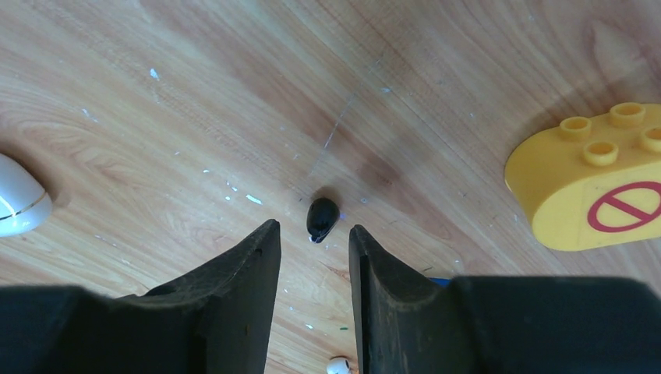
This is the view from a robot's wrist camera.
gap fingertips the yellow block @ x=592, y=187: 0.103 m
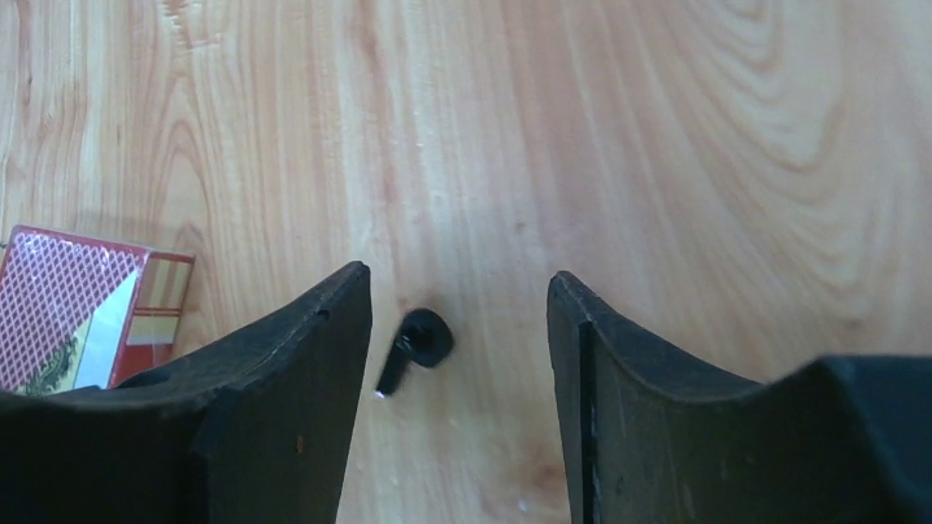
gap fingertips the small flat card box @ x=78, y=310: 0.140 m
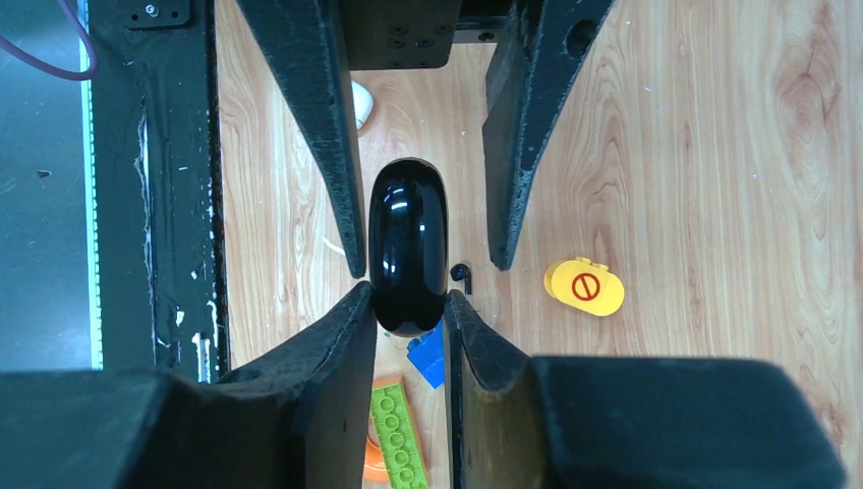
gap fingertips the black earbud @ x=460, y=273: 0.259 m
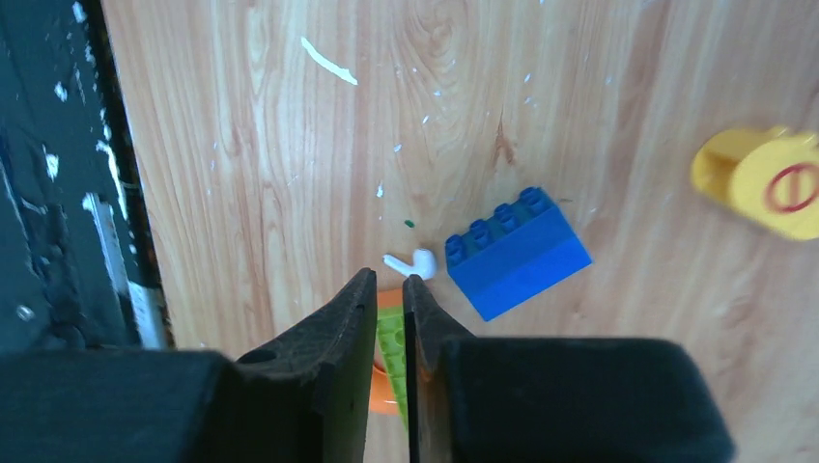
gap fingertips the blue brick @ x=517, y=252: 0.085 m
